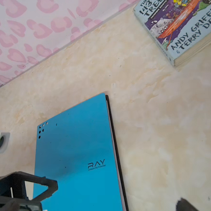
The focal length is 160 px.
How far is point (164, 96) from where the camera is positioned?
318 mm

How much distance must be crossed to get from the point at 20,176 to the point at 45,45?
19.00 inches

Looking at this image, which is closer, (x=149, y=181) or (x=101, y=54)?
(x=149, y=181)

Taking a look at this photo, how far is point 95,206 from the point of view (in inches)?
11.73

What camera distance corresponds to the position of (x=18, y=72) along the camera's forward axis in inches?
29.05

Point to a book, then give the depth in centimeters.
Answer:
[190,17], 32.2 centimeters

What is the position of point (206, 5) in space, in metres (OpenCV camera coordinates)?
(0.180, -0.166, 0.311)

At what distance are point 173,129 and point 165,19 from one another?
215 millimetres

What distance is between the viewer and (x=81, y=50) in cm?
51.9

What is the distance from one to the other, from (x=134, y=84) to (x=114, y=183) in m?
0.197

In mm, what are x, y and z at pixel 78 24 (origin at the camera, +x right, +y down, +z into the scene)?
(-90, -249, 547)

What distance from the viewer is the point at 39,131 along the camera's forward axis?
465 mm

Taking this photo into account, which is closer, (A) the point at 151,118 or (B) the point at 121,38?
(A) the point at 151,118

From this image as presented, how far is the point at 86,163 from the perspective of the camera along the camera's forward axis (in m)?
0.343

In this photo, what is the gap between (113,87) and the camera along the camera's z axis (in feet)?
1.287

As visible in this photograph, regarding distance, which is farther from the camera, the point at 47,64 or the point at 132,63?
the point at 47,64

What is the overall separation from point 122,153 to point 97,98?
14.4 centimetres

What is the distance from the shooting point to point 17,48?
62.2 cm
